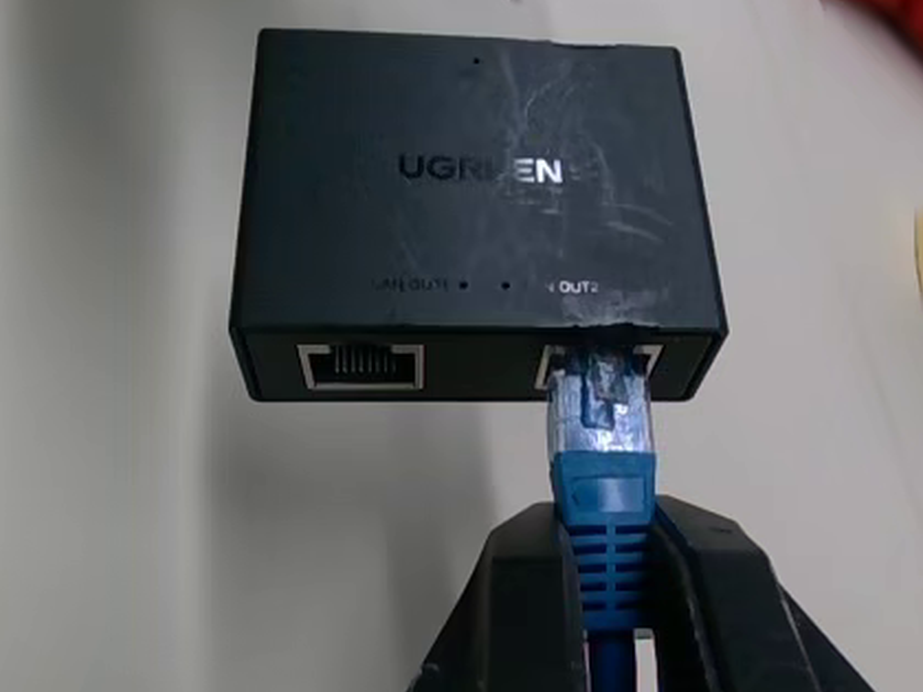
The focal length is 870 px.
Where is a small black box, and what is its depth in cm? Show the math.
Pixel: (471, 207)
Opposite edges: (242, 215), (706, 215)
Size in pixels = 706 - 242 = 464 px
True size ≈ 5.6 cm
Distance from the camera = focal length * true size / size in pixels = 870 * 5.6 / 464 = 10.5 cm
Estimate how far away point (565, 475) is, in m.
0.098
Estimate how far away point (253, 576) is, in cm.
13.8
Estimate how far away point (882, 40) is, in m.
0.437
